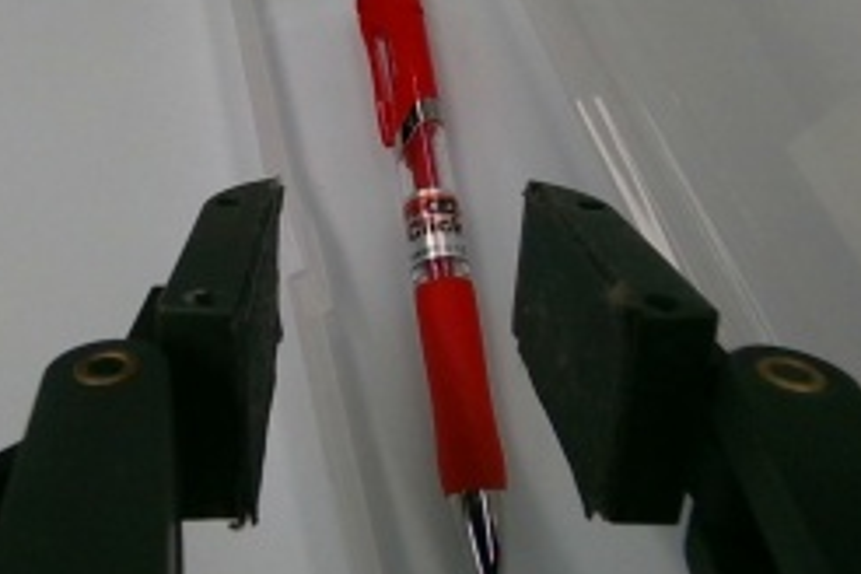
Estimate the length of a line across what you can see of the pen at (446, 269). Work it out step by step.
True span ≈ 1.1 cm
Edge pixels: (411, 276), (466, 266)
Apparent span = √((466 − 411)² + (276 − 266)²) = 56 px
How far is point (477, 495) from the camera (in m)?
0.134
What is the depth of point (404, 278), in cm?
16.2
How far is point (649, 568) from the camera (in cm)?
12.9
